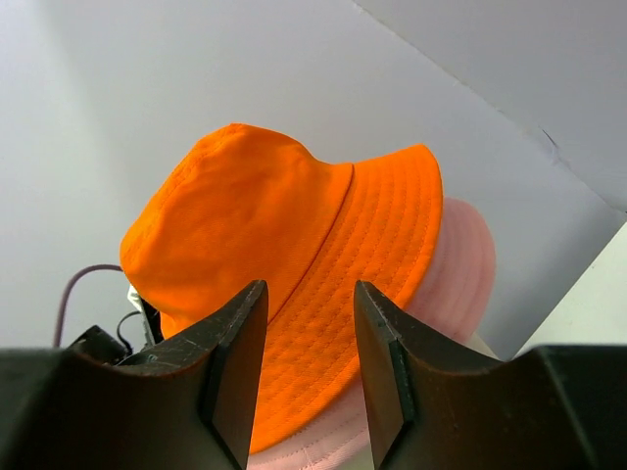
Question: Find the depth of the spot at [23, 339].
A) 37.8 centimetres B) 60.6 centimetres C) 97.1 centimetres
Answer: B)

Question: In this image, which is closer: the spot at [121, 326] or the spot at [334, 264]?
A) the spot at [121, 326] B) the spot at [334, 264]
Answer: B)

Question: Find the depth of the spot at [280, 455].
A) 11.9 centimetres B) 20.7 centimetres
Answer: B)

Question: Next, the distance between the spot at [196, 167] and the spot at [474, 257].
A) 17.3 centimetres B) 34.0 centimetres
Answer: A)

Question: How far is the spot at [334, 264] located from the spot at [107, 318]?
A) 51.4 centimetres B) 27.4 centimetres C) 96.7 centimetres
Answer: A)

